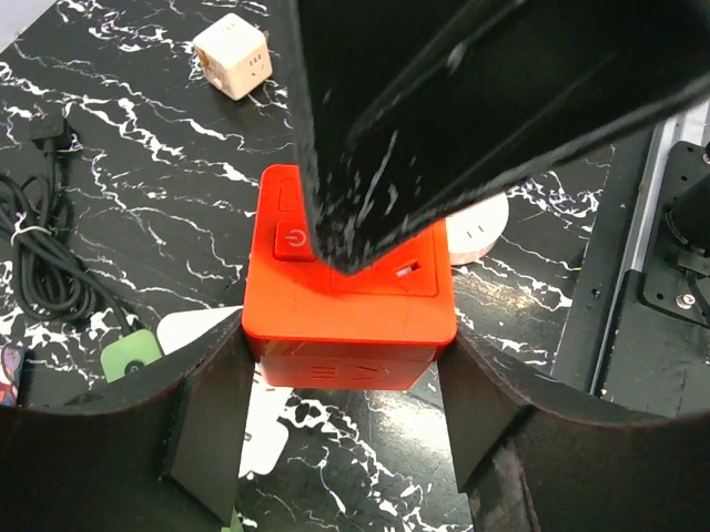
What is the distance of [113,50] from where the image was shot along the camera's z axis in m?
0.52

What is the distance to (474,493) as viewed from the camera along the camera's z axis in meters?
0.11

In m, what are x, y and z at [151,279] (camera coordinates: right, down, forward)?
(-0.193, 0.009, 0.404)

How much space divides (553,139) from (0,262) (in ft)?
1.66

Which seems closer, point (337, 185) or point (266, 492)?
point (337, 185)

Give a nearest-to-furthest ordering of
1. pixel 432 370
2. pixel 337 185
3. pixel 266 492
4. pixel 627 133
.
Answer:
pixel 627 133
pixel 337 185
pixel 266 492
pixel 432 370

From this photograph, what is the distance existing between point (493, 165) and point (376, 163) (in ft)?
0.07

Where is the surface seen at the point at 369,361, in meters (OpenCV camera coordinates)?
(0.004, 0.028, 0.132)

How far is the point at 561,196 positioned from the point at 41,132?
54.2cm

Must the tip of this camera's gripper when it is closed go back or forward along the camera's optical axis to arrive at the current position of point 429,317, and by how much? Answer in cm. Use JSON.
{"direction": "back", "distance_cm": 3.0}

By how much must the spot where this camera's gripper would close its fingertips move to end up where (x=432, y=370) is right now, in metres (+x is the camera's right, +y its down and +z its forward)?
(0.067, 0.068, 0.224)

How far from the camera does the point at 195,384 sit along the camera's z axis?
0.286 ft

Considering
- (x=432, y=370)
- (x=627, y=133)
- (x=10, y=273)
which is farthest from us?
(x=10, y=273)

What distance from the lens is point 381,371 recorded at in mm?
142

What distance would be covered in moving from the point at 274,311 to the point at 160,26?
1.865 feet

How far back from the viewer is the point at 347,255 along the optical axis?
0.10 meters

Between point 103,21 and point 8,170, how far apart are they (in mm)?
229

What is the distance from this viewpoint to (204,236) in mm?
422

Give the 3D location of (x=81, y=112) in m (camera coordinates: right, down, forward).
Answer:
(-0.309, -0.177, 0.480)

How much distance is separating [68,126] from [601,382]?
1.928 ft

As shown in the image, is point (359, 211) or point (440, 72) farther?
point (359, 211)

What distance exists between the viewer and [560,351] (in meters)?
0.38

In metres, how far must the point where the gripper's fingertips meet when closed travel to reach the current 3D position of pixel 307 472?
0.24

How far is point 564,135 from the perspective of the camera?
0.07 m

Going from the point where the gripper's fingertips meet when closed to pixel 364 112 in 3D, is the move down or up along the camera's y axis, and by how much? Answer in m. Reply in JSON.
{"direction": "up", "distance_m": 0.047}

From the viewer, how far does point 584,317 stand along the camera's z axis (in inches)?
15.66

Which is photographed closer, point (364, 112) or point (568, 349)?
point (364, 112)
